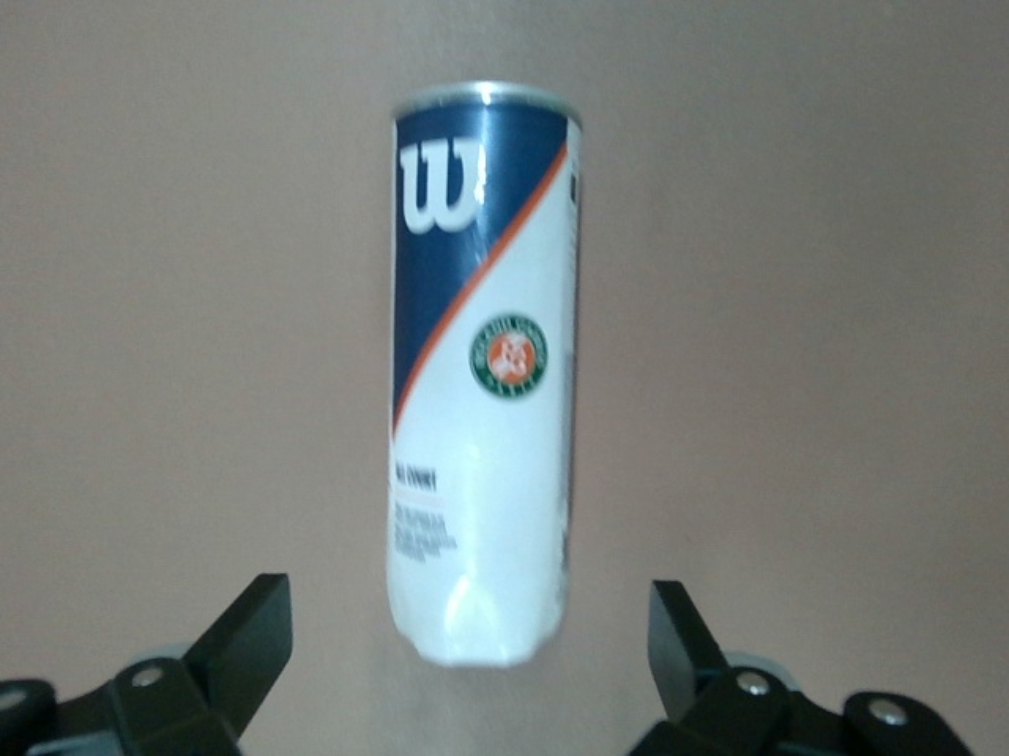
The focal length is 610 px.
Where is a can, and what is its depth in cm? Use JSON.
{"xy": [481, 370], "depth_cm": 21.5}
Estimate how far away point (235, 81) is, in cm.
28.0
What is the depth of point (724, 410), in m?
0.29
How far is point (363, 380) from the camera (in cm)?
29.0
